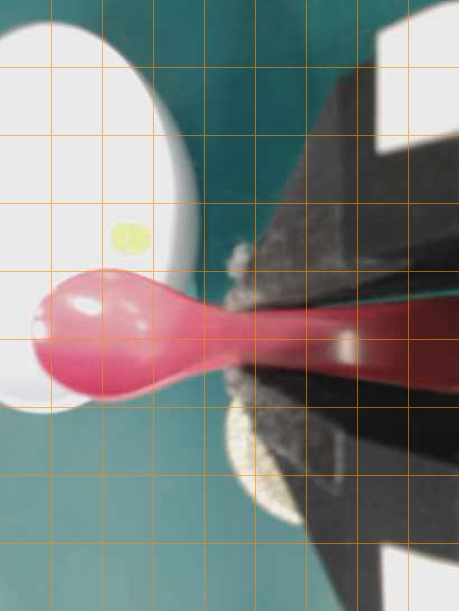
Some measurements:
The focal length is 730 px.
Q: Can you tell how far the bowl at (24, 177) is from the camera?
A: Approximately 35.4 centimetres
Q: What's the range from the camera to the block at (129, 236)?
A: Approximately 31.3 centimetres
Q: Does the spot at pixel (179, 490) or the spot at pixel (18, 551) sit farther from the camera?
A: The spot at pixel (18, 551)
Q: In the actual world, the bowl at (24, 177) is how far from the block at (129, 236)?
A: Approximately 7.7 centimetres
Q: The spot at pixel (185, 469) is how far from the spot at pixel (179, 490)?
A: Approximately 1.1 centimetres
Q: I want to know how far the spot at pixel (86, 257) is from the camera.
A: Approximately 35.3 centimetres
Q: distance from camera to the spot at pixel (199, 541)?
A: Approximately 32.0 centimetres
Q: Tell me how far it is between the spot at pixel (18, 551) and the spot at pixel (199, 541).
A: Approximately 13.5 centimetres
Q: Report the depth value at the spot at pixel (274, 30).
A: Approximately 29.9 centimetres
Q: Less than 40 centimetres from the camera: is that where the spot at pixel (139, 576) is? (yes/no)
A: Yes
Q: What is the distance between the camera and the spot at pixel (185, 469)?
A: Approximately 32.6 centimetres
